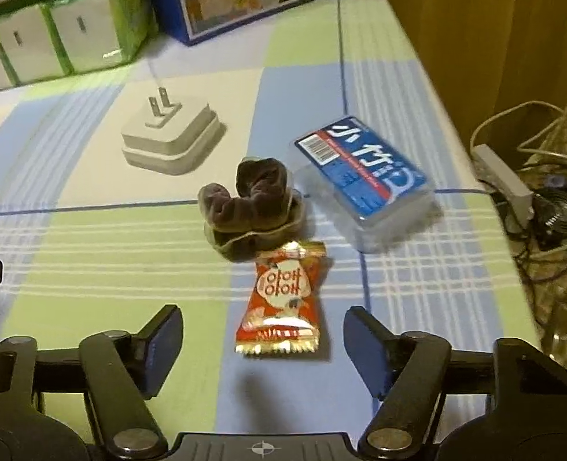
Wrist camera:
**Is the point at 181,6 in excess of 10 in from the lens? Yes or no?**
Yes.

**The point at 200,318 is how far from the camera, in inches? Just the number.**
9.1

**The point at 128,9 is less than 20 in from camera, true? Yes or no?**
Yes.

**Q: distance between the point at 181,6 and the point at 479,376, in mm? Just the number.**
451

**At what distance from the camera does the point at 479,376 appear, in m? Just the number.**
0.083

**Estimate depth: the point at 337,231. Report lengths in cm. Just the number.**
26.4

